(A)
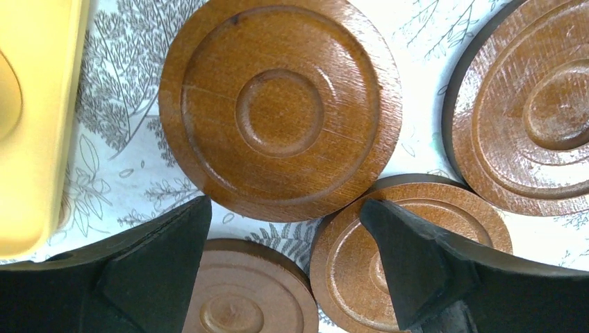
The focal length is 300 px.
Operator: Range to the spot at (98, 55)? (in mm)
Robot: The camera is 137 millimeters from the spot at (98, 55).
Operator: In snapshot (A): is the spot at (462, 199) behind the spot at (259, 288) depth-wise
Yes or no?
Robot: no
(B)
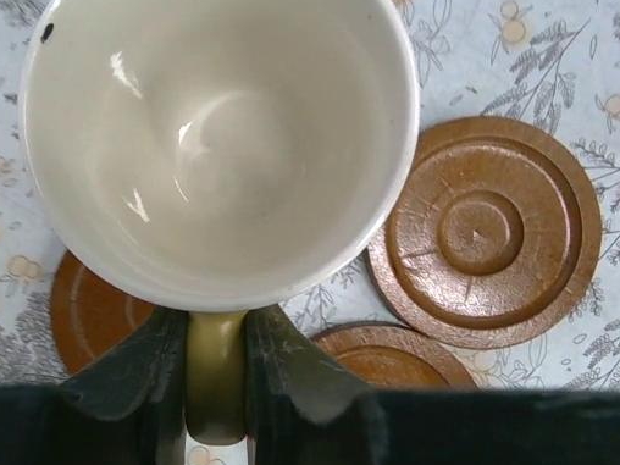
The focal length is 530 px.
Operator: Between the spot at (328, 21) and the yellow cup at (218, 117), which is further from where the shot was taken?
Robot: The yellow cup at (218, 117) is more distant.
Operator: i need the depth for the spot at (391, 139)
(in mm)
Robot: 109 millimeters, roughly.
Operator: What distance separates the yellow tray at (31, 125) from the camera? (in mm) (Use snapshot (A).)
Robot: The camera is 147 millimeters from the yellow tray at (31, 125).
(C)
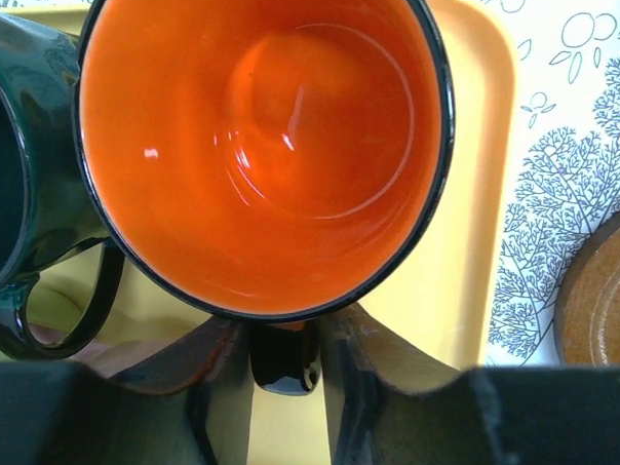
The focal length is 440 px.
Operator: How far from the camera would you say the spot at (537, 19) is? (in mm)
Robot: That's 153 millimeters.
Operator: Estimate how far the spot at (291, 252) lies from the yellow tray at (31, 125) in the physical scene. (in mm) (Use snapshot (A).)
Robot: About 150 millimeters.
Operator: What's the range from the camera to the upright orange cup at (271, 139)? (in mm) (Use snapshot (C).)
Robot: Close to 142 millimeters.
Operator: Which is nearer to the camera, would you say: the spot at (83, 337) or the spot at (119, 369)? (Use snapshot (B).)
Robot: The spot at (119, 369) is nearer the lens.
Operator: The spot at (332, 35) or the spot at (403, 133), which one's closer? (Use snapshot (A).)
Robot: The spot at (332, 35).
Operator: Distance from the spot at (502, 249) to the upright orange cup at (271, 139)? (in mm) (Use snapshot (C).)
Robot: Estimated: 100 millimeters.
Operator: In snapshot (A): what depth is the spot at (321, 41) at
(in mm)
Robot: 122 millimeters from the camera.
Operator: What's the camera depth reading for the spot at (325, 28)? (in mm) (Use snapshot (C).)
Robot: The camera is 127 millimeters from the spot at (325, 28).
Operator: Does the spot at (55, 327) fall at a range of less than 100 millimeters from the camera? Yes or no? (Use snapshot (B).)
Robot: no
